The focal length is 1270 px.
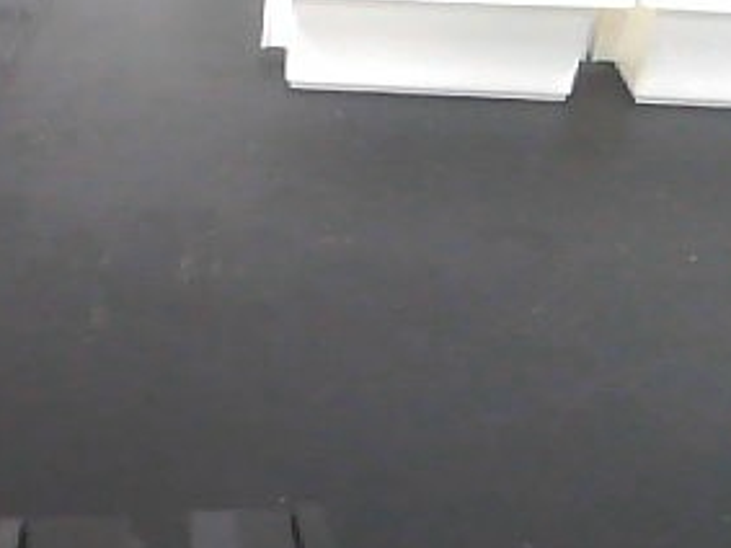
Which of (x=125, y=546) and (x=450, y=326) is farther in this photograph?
(x=450, y=326)

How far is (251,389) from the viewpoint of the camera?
39.7 centimetres

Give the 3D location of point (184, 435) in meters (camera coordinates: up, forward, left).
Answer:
(-0.048, 0.374, 0.053)

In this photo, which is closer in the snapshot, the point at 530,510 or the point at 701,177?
the point at 530,510

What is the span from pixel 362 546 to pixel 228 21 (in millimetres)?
389

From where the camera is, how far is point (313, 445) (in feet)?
1.239

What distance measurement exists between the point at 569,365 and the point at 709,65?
0.739 feet

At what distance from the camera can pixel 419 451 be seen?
0.382m

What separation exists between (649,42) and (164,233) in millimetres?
244

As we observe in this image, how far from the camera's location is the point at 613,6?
565 millimetres

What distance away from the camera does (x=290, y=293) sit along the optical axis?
0.447 m

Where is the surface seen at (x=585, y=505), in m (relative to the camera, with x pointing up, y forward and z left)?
(-0.064, 0.371, -0.060)

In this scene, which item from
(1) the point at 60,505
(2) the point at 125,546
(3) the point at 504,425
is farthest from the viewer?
(3) the point at 504,425

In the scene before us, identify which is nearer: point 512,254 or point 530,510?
point 530,510

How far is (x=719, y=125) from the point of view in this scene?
604mm

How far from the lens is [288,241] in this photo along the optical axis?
0.478 metres

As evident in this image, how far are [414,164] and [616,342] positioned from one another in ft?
0.439

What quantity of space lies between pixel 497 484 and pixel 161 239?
0.539ft

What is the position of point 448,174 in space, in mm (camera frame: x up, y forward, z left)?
(41, 538, -33)

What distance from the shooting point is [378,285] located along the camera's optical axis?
45.7 centimetres

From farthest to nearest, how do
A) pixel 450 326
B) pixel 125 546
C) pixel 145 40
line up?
pixel 145 40 > pixel 450 326 > pixel 125 546

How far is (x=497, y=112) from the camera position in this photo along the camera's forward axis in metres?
0.595

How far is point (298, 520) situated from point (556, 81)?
0.513 metres
